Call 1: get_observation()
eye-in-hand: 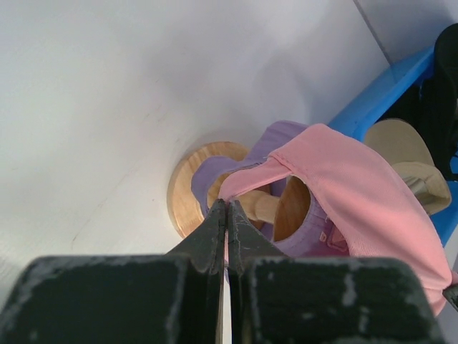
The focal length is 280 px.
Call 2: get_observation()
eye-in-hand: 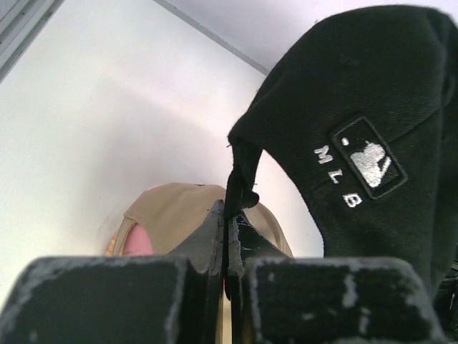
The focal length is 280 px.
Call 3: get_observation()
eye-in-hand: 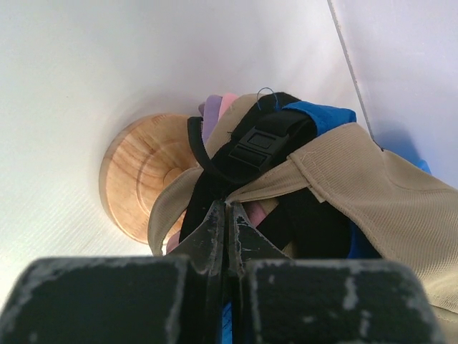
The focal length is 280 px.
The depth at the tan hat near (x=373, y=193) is 14.9 cm.
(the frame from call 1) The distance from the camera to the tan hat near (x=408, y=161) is 46.7 cm.
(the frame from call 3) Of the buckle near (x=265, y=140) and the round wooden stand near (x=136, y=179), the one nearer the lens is the buckle.
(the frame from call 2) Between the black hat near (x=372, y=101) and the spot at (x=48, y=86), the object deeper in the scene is the spot at (x=48, y=86).
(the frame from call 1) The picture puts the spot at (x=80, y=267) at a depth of 3.4 cm.
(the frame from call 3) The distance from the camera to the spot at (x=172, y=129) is 30.3 cm.
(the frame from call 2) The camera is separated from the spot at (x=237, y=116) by 59.0 cm.
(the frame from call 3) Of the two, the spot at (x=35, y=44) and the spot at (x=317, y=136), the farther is the spot at (x=35, y=44).
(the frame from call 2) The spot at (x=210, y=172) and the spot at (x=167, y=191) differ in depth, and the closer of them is the spot at (x=167, y=191).
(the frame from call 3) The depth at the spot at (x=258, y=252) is 8.1 cm.
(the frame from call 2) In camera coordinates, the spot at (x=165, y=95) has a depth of 51.5 cm.
